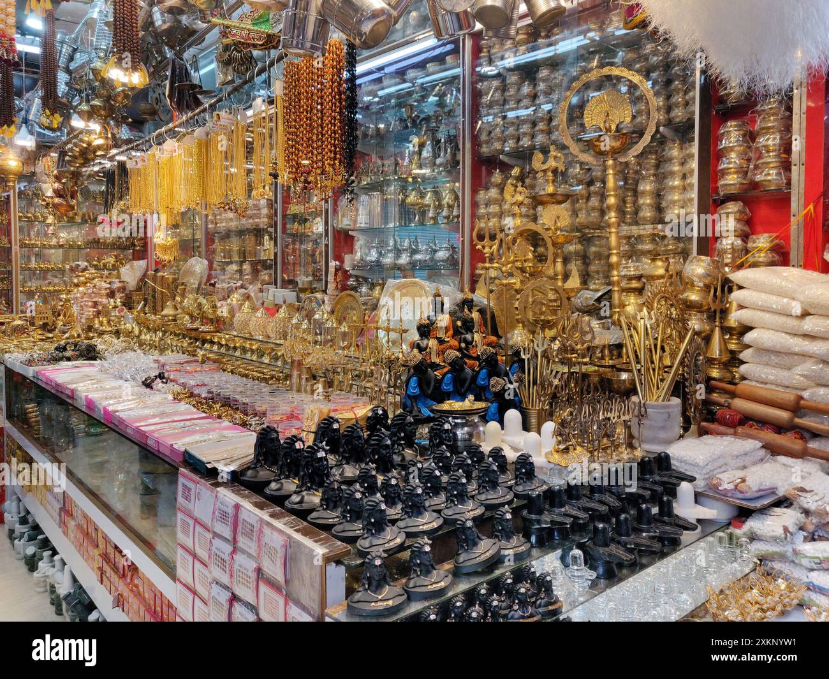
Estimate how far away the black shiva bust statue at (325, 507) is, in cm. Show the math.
Edges: (338, 482), (315, 525)
Actual size ≈ 10.4 cm
Apparent size = √((338 - 315)² + (525 - 482)²) = 49 px
Focal length ≈ 650 px
Depth = focal length · actual size / apparent size = 650 · 10.4 / 49 = 138.0 cm
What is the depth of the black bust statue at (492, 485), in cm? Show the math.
Edges: (490, 460), (491, 509)
Actual size ≈ 11.2 cm
Apparent size = √((491 - 490)² + (509 - 460)²) = 49 px
Depth = focal length · actual size / apparent size = 650 · 11.2 / 49 = 148.6 cm
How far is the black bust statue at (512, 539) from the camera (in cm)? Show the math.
Edges: (502, 507), (518, 561)
Actual size ≈ 11.6 cm
Apparent size = √((518 - 502)² + (561 - 507)²) = 56 px
Depth = focal length · actual size / apparent size = 650 · 11.6 / 56 = 134.6 cm
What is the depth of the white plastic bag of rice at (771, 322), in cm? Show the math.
Edges: (731, 315), (800, 326)
Actual size ≈ 22.4 cm
Apparent size = √((800 - 731)² + (326 - 315)²) = 70 px
Depth = focal length · actual size / apparent size = 650 · 22.4 / 70 = 208.0 cm
